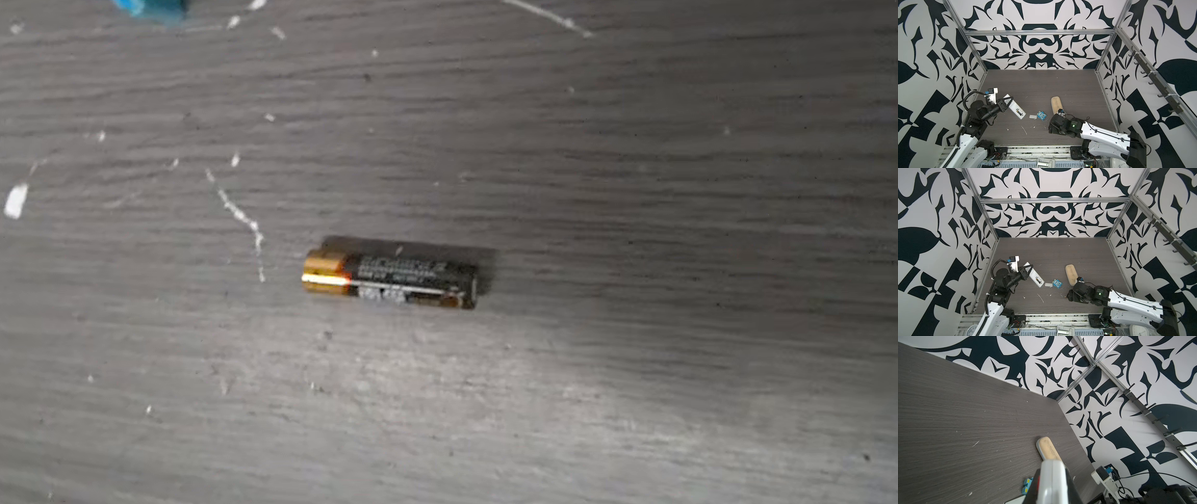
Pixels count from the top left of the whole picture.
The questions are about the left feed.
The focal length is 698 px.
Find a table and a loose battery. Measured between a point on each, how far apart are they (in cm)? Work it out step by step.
Table: at (815, 447), depth ~ 14.7 cm
Loose battery: at (391, 275), depth ~ 16.5 cm
Difference across the image ~ 9.5 cm
Depth difference = 16.5 - 14.7 = 1.8 cm
Distance = sqrt(difference across the image**2 + depth difference**2) = sqrt(9.5**2 + 1.8**2) = 9.7 cm
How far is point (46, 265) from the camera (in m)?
0.214
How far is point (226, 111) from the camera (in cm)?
18.4
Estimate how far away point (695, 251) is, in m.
0.150
